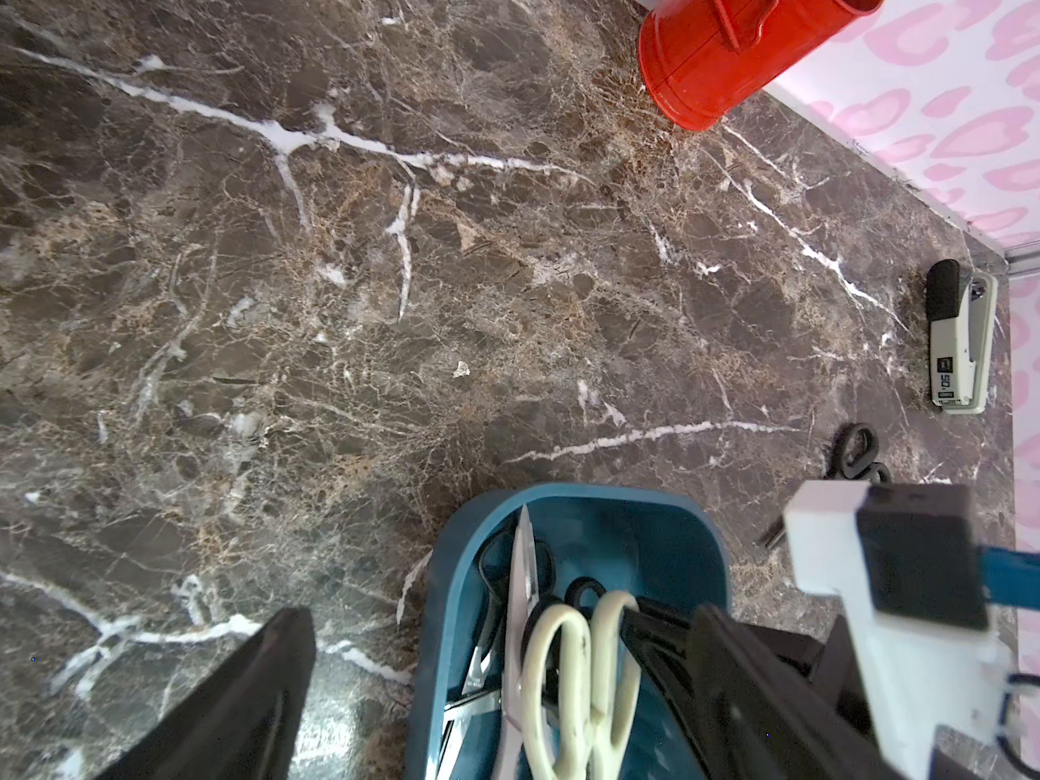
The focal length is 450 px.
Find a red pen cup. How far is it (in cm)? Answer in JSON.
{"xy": [742, 45], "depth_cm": 27.6}
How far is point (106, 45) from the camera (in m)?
0.199
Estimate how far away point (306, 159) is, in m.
0.231
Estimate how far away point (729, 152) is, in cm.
37.2
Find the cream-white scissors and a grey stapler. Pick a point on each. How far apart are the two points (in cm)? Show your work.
Cream-white scissors: at (566, 671), depth: about 21.7 cm
Grey stapler: at (957, 338), depth: about 46.6 cm
Difference across the image: about 47.3 cm
Depth difference = 46.6 - 21.7 = 24.9 cm
Total distance = sqrt(difference across the image^2 + depth difference^2) = sqrt(47.3^2 + 24.9^2) = 53.5 cm
